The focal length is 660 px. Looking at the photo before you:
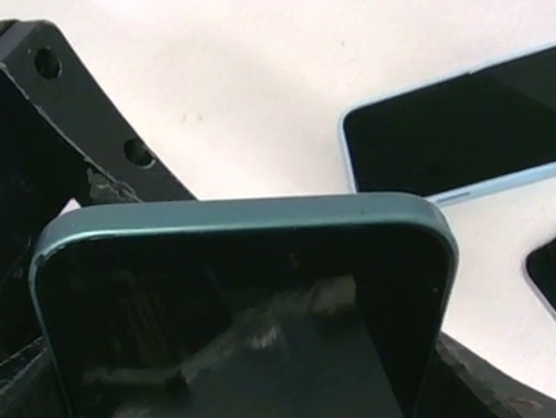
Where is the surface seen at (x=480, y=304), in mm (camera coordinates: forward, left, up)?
(356, -109, -52)

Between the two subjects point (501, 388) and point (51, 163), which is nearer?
point (501, 388)

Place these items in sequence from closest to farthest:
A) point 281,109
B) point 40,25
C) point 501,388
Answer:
point 501,388 → point 40,25 → point 281,109

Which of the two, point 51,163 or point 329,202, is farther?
point 51,163

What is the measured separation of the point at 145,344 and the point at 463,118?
0.32 metres

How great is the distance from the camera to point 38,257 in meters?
0.10

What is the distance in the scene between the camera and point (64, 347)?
0.11m

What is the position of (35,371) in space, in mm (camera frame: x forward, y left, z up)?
(108, 41, -28)

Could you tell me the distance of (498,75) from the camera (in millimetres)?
396

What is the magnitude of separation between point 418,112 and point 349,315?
31.0cm

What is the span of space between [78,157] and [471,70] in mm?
291

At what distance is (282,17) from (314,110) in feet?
0.26

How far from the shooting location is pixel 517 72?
393mm

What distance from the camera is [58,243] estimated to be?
100mm

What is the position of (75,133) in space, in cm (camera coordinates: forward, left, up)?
(17.3, 5.4, 2.0)

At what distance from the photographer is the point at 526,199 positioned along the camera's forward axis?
370mm

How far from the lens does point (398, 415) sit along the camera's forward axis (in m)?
0.12

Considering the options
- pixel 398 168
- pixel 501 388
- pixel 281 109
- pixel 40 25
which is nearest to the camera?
pixel 501 388

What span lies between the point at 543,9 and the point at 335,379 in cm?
36.1

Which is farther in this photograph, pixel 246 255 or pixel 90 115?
pixel 90 115

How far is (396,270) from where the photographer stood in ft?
0.35

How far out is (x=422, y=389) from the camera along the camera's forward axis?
4.80 inches
